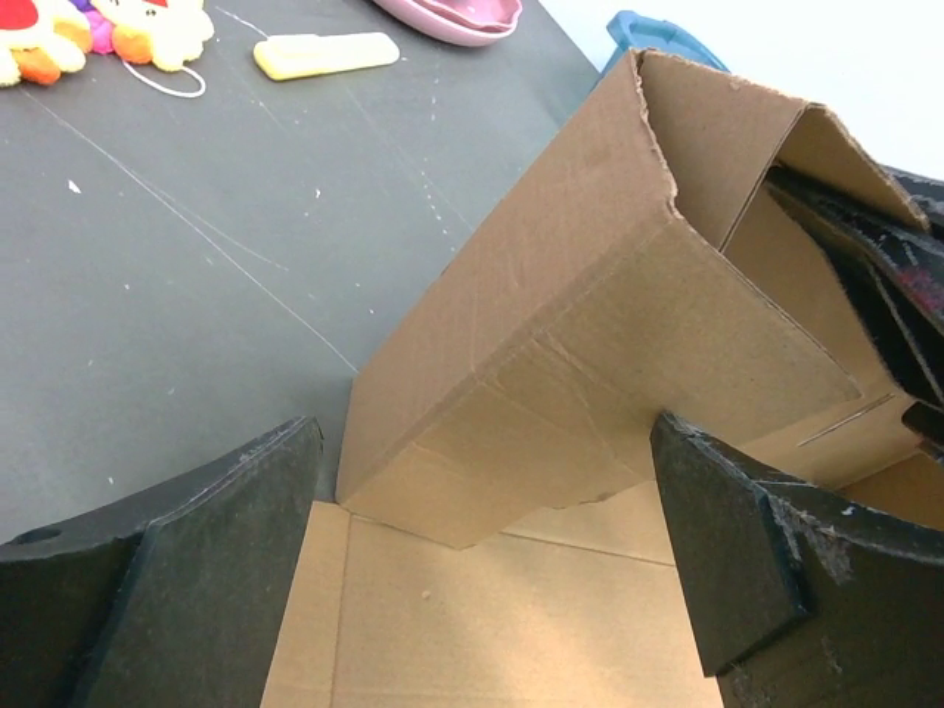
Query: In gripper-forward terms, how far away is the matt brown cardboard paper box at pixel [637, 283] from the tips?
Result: 8 millimeters
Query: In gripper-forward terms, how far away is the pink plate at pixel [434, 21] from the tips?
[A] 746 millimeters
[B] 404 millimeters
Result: [B]
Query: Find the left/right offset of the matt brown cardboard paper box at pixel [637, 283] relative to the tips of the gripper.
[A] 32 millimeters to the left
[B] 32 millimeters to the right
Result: [B]
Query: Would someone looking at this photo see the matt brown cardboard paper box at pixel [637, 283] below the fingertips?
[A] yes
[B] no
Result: [B]
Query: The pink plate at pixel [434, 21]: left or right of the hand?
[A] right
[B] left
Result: [B]
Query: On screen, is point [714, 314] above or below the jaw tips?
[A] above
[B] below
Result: [A]
